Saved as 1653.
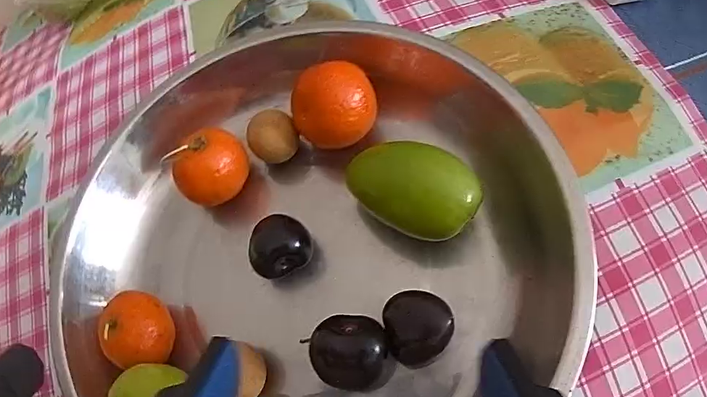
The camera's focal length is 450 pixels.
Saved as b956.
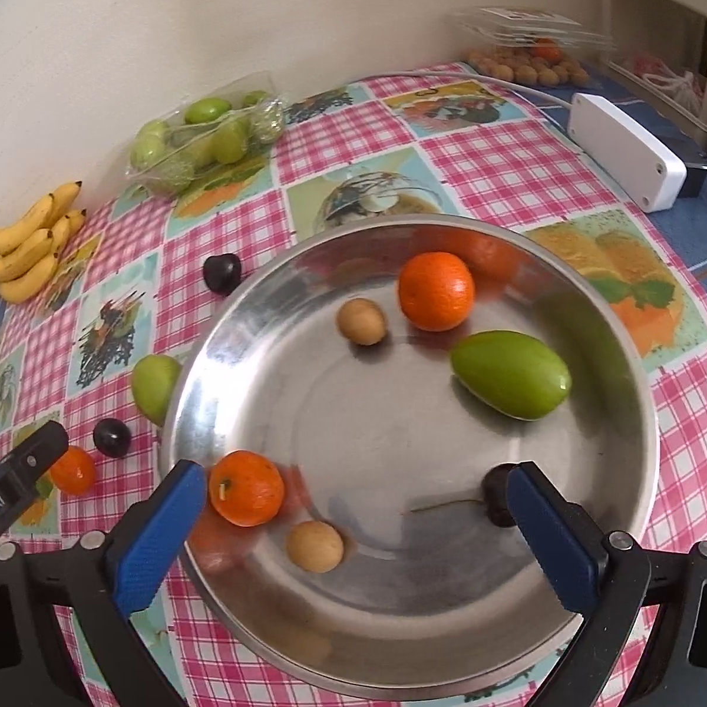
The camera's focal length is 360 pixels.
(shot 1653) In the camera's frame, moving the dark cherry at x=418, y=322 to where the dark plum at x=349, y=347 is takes 0.024 meters to the left, 0.008 meters down and 0.004 meters back.
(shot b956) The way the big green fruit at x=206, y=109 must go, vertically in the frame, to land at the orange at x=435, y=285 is down.
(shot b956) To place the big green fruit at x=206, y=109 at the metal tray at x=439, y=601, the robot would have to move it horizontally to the right in the image.
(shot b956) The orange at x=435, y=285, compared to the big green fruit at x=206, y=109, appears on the right side in the image.
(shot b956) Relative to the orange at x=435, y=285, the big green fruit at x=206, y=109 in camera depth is farther.
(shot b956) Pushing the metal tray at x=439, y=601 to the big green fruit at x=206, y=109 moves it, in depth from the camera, farther
